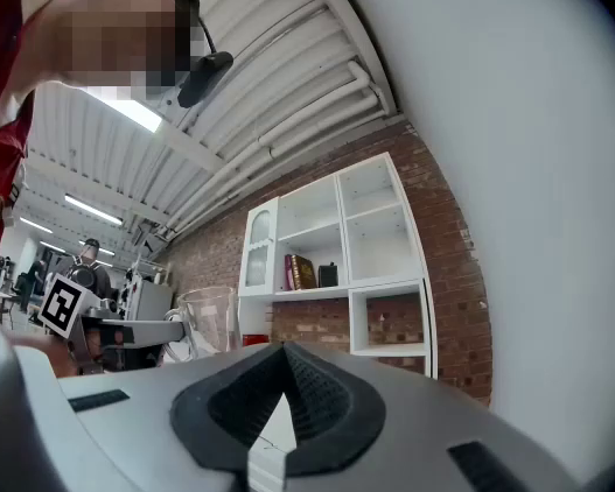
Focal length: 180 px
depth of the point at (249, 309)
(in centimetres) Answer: Roughly 108.5 centimetres.
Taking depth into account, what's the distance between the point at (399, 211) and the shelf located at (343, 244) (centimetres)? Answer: They're about 30.1 centimetres apart.
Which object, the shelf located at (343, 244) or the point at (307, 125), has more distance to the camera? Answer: The point at (307, 125), I'd say.
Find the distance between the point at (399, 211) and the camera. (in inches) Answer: Roughly 30.5 inches.
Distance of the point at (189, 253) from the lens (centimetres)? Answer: I'd say 256.4 centimetres.
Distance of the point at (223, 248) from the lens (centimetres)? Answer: About 197.9 centimetres from the camera.
